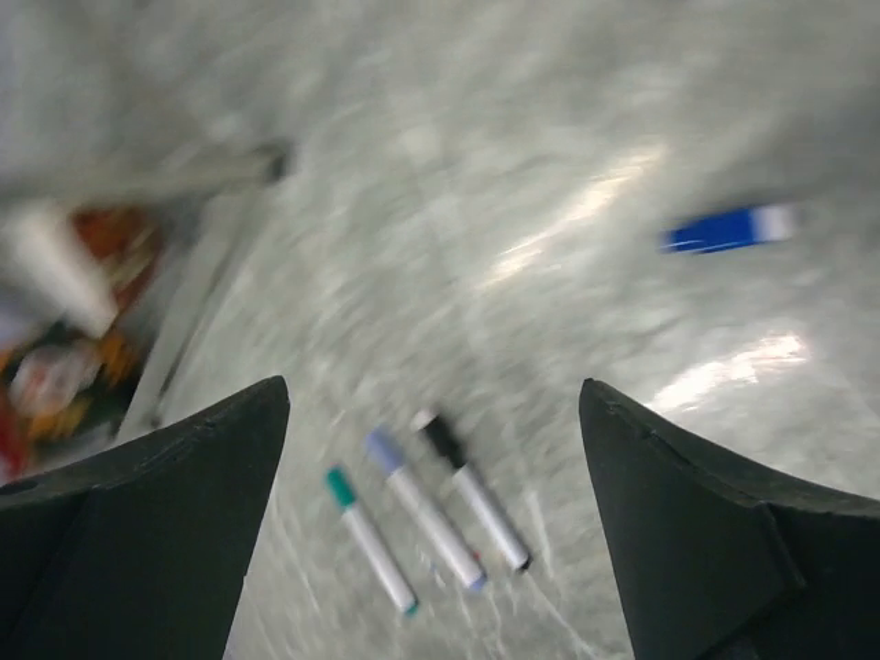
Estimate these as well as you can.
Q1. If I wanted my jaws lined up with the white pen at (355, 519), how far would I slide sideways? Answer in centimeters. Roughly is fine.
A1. 7 cm left or so.

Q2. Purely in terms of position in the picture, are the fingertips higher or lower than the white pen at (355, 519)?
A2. The fingertips are higher in the picture.

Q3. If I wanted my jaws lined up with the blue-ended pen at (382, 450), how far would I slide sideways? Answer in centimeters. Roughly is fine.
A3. 4 cm left or so.

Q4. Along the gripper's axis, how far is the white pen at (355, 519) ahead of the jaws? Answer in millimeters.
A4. Around 66 mm to go.

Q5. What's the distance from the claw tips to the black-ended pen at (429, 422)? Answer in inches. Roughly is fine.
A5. I estimate 7 in.

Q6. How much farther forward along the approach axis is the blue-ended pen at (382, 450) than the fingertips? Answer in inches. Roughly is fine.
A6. 3 in more.

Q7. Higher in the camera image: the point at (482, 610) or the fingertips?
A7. The fingertips are higher in the camera image.

